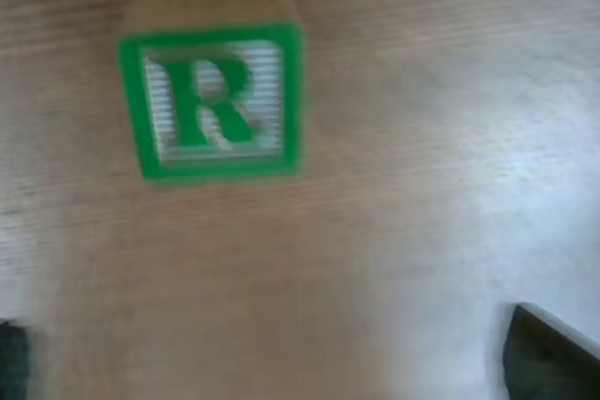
> fingers -> the green-faced cube: lateral, vertical, depth, in centimetres? Leave out the unit. Positive means right and up and forward.
-0.8, 5.0, 1.4
